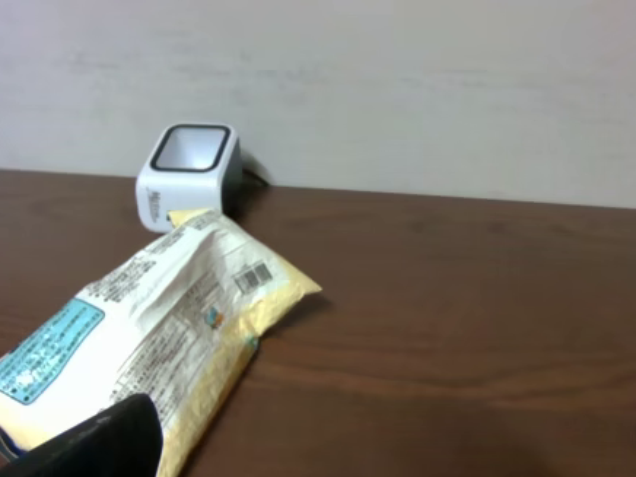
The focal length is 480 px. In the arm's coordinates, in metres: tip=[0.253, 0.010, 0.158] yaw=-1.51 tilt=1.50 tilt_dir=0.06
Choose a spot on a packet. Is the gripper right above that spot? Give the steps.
Packet: pixel (155, 333)
Spot straight below the gripper: below the picture
Offset right in the picture: about -0.134 m
Offset up in the picture: about 0.151 m
Picture right, in the arm's axes = (cos(yaw), sin(yaw)) = (cos(-1.51), sin(-1.51)) = (0.061, -0.998)
Picture up, in the arm's axes = (-sin(yaw), cos(yaw)) = (0.998, 0.061)
Move = offset right * picture right + offset up * picture up = -0.134 * (0.061, -0.998) + 0.151 * (0.998, 0.061) = (0.143, 0.143) m
New position = tip + move = (0.253, 0.010) + (0.143, 0.143) = (0.396, 0.153) m
Distance to move = sqrt(0.143^2 + 0.143^2) = 0.202 m
Lined up (within 0.02 m)? 0.202 >= 0.02, so no
